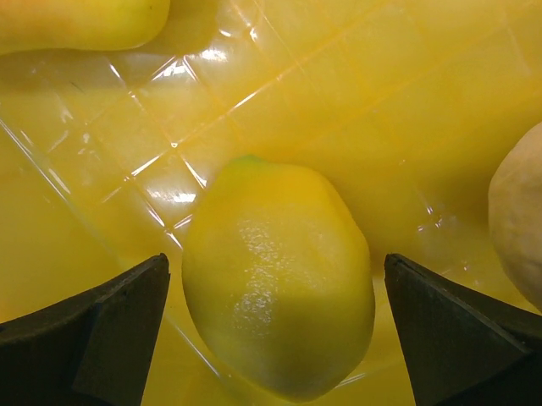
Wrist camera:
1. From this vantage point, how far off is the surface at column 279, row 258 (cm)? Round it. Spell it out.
twelve centimetres
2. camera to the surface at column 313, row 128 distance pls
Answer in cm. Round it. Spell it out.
fourteen centimetres
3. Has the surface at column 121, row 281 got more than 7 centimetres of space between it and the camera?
yes
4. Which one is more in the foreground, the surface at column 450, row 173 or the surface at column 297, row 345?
the surface at column 297, row 345
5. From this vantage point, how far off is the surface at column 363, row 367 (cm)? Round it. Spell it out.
eighteen centimetres
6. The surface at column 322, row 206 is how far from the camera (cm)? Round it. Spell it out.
thirteen centimetres
